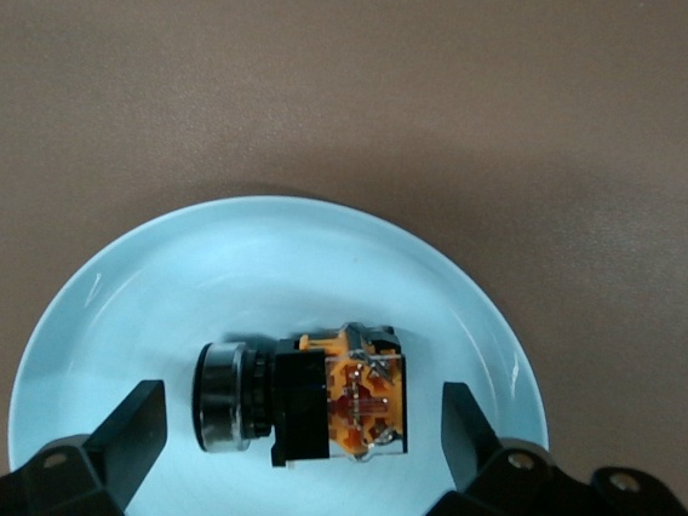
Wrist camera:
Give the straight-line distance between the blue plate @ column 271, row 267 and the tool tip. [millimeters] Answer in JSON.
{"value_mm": 51}
